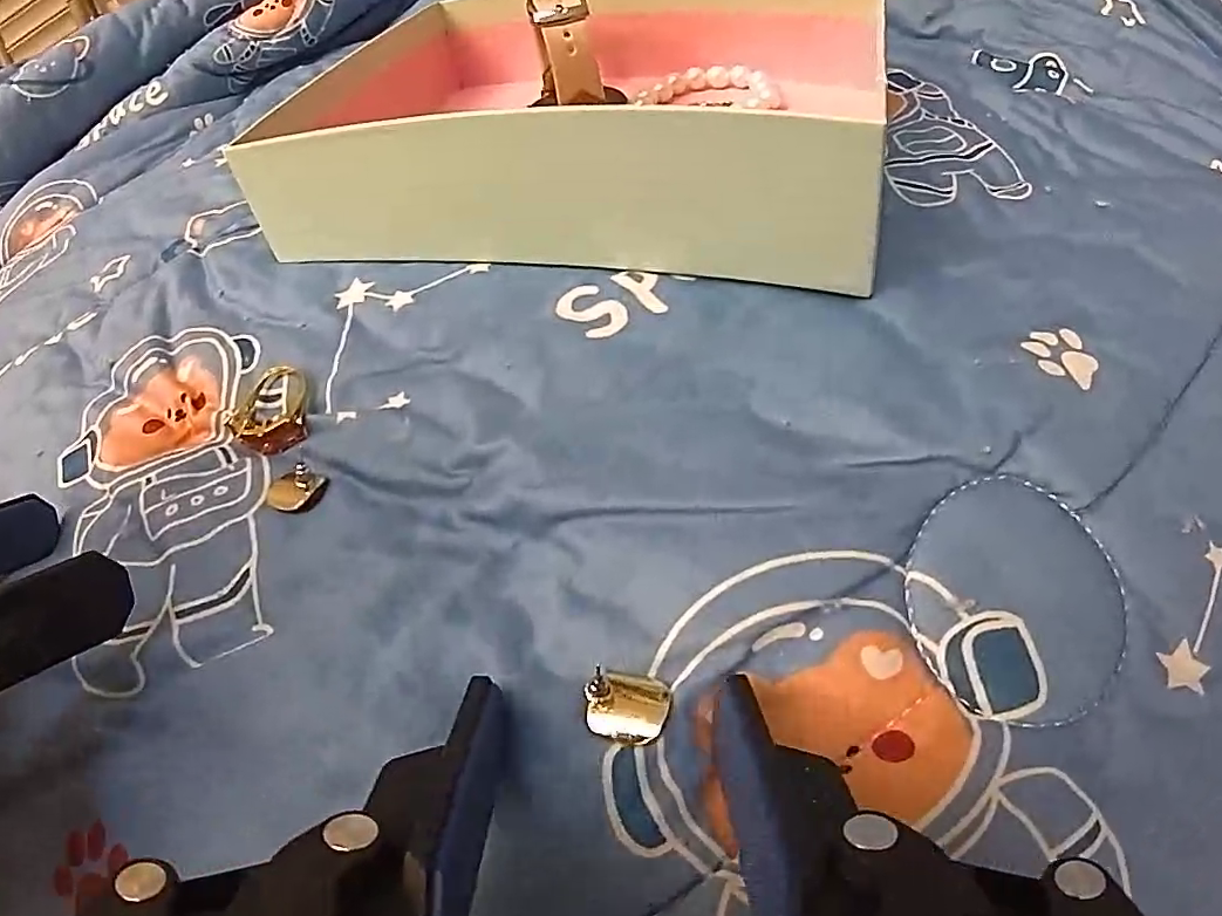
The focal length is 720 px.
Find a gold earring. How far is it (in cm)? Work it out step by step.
Pixel: (627, 708)
Edge pixels: (586, 703), (668, 716)
Apparent size = sqrt((668 - 586)**2 + (716 - 703)**2) = 83 px
Actual size ~ 1.4 cm
Distance = focal length * actual size / apparent size = 720 * 1.4 / 83 = 12.1 cm
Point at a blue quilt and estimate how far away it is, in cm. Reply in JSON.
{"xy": [841, 478], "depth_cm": 14.0}
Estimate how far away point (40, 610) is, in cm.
10.2
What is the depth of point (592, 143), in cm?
15.8
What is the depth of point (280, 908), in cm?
6.2
